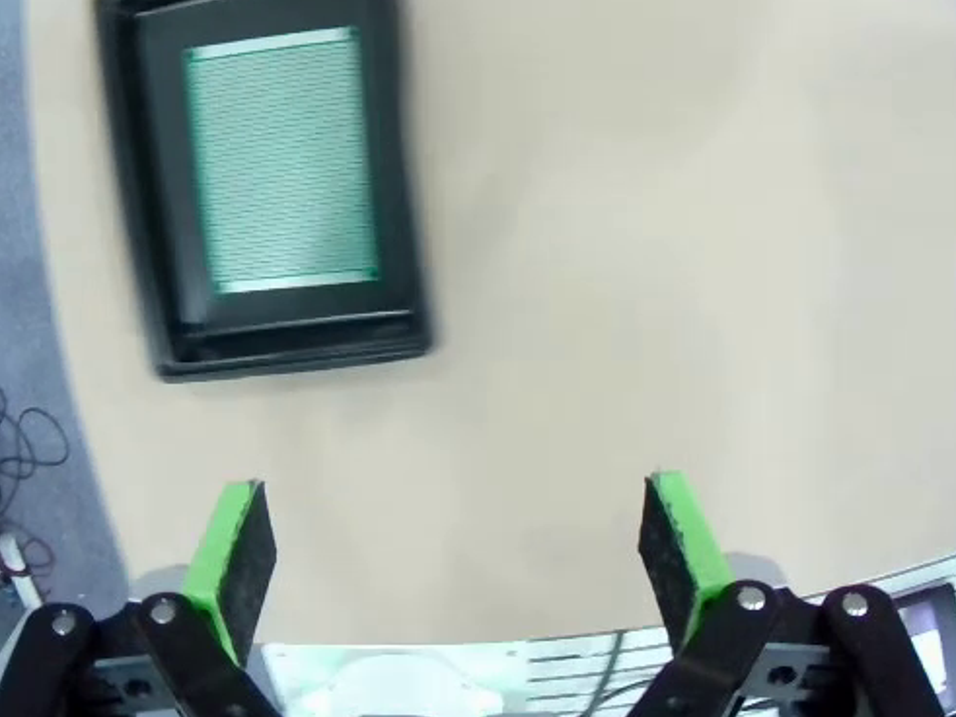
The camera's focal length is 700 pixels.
| length (the pale green gridded board at pixel [275, 102]) | 11.8cm |
| the pale green gridded board at pixel [275, 102] z distance from camera | 30.9cm |
